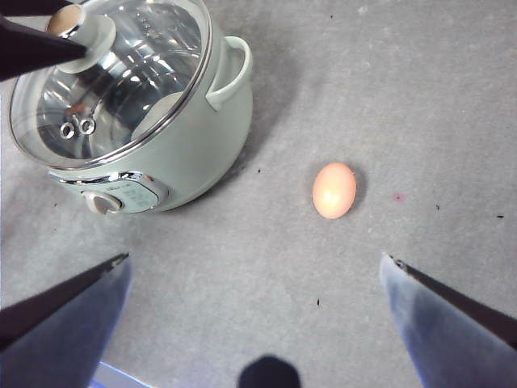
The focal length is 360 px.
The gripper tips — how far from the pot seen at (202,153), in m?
0.255 m.
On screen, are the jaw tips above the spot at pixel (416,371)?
Yes.
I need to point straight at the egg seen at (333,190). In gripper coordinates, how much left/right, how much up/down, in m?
Right by 0.068 m, down by 0.055 m.
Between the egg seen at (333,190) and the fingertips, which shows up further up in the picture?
The egg seen at (333,190).
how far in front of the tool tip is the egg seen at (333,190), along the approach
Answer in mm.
219 mm.
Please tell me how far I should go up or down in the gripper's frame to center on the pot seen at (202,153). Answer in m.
Down by 0.025 m.
